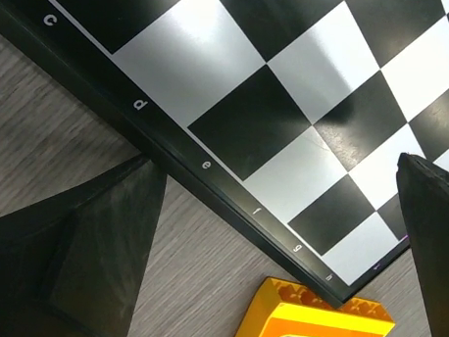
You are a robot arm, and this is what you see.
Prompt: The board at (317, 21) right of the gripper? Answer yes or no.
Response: yes

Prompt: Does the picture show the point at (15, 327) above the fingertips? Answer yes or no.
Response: no

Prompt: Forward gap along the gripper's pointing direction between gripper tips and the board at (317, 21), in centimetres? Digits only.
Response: 3.2

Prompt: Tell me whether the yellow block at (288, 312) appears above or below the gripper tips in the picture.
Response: below

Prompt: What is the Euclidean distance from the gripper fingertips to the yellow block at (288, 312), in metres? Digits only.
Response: 0.094

